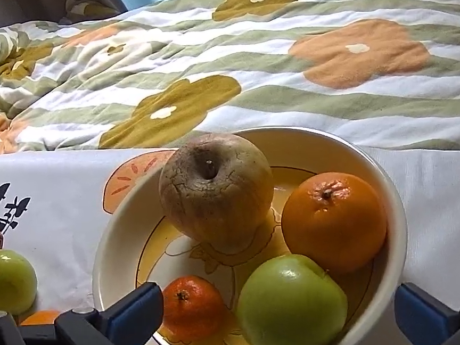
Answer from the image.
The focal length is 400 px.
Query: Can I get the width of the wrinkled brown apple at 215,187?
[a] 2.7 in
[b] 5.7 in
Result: a
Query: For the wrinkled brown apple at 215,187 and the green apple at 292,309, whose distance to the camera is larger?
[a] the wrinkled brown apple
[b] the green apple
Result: a
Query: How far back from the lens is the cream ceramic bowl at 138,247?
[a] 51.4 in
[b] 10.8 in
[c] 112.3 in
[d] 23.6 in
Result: b
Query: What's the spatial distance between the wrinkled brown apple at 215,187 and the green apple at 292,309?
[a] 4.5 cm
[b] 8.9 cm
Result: b
